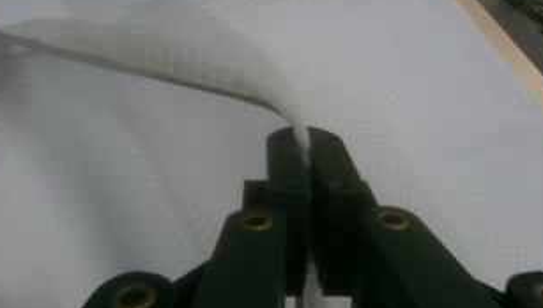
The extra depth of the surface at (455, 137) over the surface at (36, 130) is 102 mm.
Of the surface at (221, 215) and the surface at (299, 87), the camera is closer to the surface at (221, 215).
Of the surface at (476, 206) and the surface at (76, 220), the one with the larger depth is the surface at (476, 206).
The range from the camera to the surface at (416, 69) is 323 mm.
